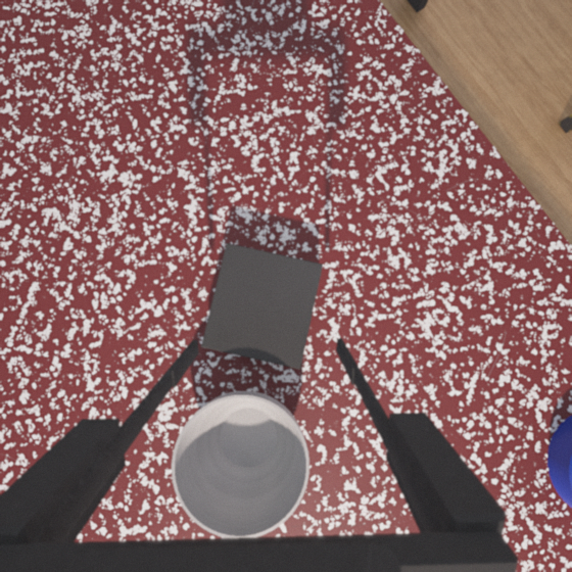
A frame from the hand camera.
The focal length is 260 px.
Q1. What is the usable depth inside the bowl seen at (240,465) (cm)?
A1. about 3.8cm

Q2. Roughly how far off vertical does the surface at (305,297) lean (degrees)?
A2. about 90°

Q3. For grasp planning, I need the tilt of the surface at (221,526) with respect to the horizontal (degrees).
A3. about 86°

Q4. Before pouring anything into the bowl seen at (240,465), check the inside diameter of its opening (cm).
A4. about 9.1cm

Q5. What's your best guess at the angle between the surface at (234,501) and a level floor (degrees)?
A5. about 57°

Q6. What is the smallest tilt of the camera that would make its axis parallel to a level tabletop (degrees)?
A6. about 86°

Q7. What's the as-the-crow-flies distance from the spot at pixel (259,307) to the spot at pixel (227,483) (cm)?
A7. about 14.2cm

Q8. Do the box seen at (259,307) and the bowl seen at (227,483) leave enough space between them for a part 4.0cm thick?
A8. no

